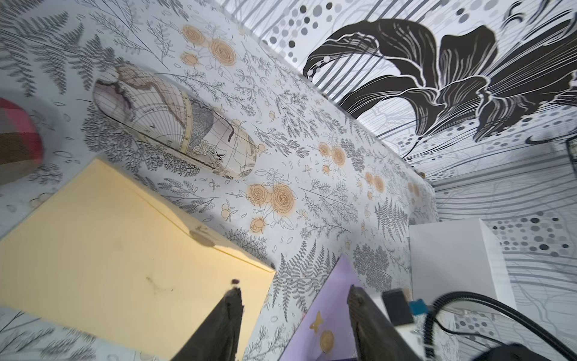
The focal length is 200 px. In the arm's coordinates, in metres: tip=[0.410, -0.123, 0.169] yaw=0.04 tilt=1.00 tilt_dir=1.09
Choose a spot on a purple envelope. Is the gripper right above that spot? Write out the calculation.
Purple envelope: pixel (331, 322)
Spot straight below the gripper: (198, 277)
Gap right in the image ≈ 0.199 m
Gap up in the image ≈ -0.066 m
Image right, in the arm's axes = (cos(yaw), sin(yaw)) = (cos(0.04), sin(0.04)) = (0.999, 0.040)
Image up, in the arm's axes = (-sin(yaw), cos(yaw)) = (-0.040, 0.999)
Move = gap right × image right + gap up × image up = 0.199 × (0.999, 0.040) + (-0.066) × (-0.040, 0.999) = (0.201, -0.058) m
Target = tip + move = (0.410, -0.123) + (0.201, -0.058) = (0.611, -0.181) m
Distance to move = √(0.201² + (-0.058)²) = 0.209 m
Lined up (within 0.02 m)? 0.209 ≥ 0.02, so no
